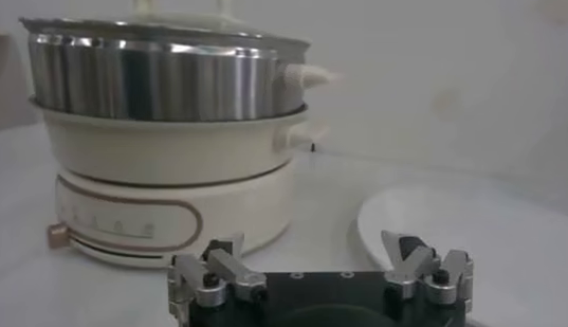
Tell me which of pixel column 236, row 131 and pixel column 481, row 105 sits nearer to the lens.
pixel column 236, row 131
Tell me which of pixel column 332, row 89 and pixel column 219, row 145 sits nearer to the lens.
pixel column 219, row 145
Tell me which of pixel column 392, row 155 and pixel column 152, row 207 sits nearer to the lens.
pixel column 152, row 207
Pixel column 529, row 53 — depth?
about 62.8 centimeters
